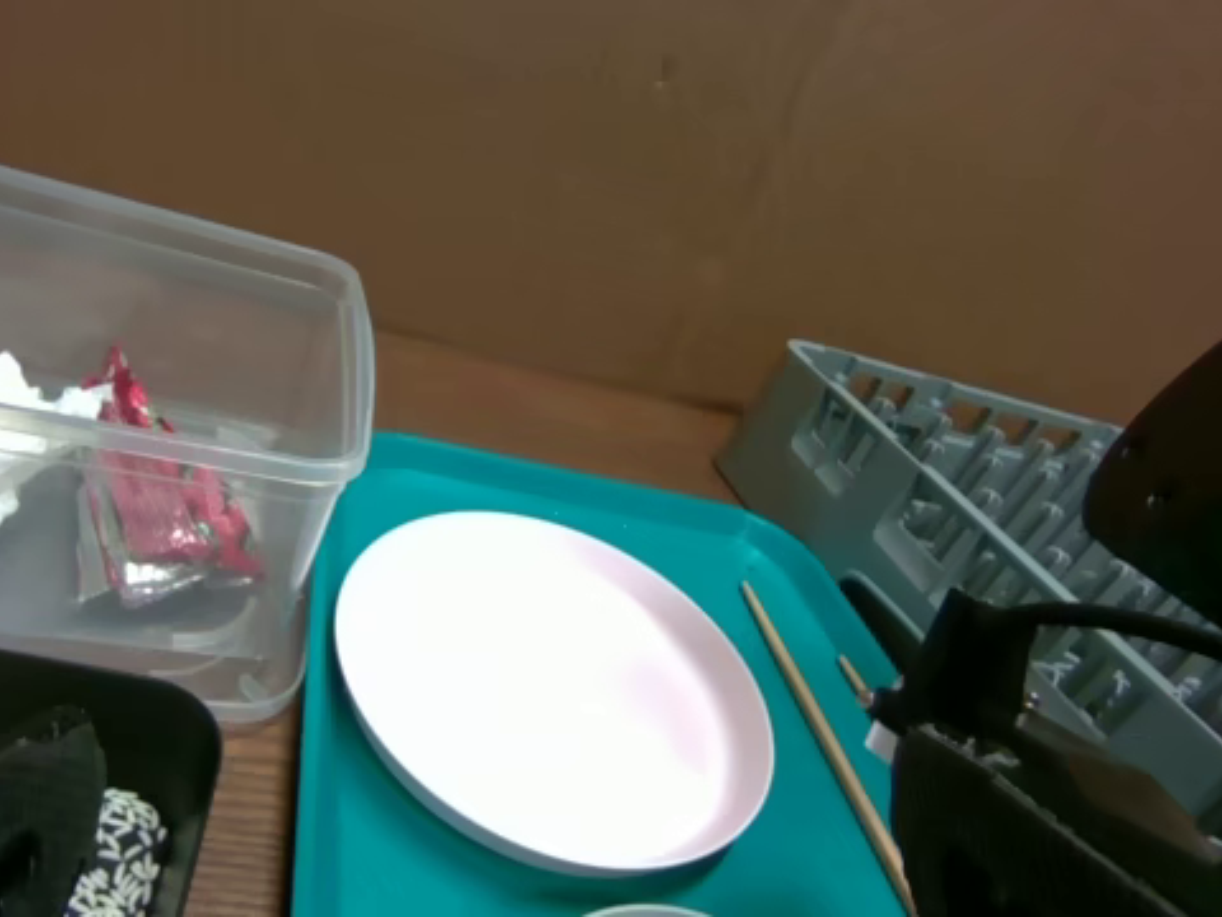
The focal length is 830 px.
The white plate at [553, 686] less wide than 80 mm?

no

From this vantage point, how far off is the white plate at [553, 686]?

349 mm

